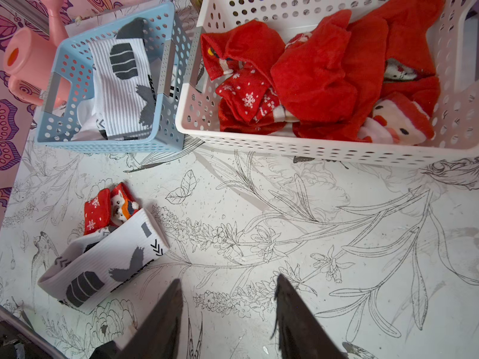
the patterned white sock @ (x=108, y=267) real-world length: 21 centimeters
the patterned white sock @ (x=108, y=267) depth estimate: 34 centimeters
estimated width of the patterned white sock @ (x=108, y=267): 10 centimeters
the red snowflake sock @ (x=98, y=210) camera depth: 37 centimeters
